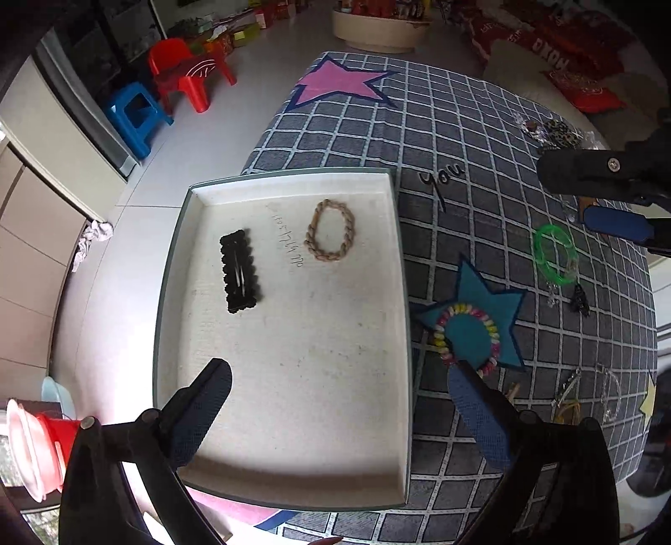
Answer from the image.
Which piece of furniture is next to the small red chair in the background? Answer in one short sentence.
A small blue stool is next to the red chair.
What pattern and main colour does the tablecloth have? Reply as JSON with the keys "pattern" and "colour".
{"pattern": "grid with stars", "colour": "dark grey"}
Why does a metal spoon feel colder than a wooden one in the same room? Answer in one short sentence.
Metal conducts heat away from your hand faster than wood does.
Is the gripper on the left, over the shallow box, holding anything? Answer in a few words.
No, nothing visible
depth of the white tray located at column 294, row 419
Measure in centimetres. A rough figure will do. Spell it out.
Nineteen centimetres.
